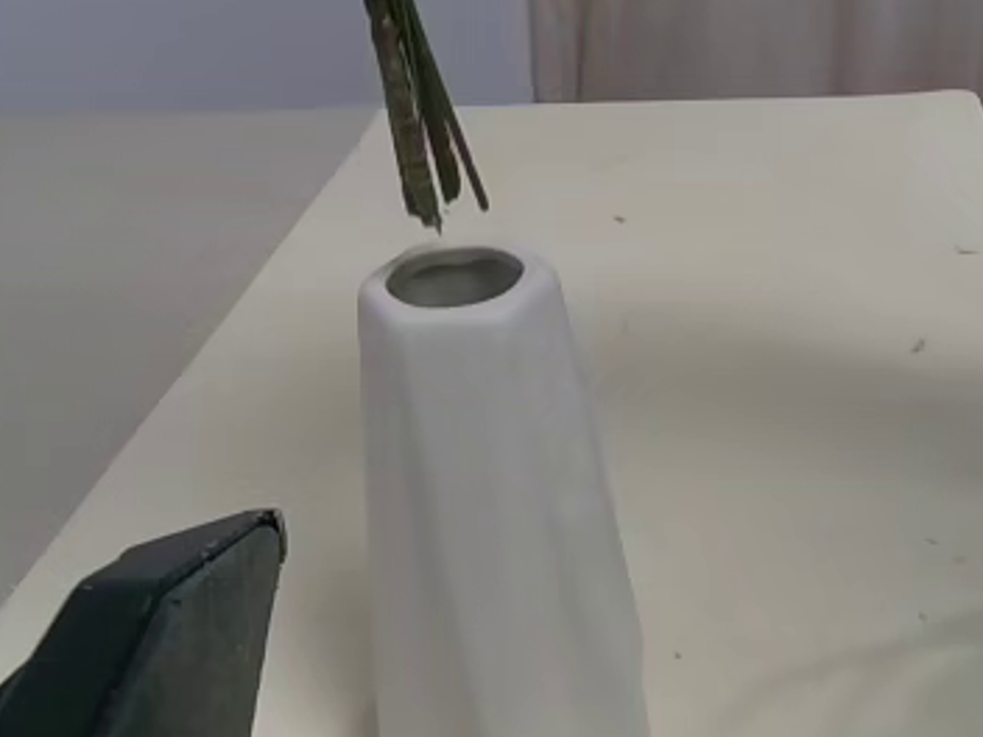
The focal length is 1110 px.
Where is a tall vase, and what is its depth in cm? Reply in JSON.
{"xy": [504, 612], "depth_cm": 25.1}
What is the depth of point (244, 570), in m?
0.092
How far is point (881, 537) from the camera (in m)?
0.365
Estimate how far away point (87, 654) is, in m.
0.071
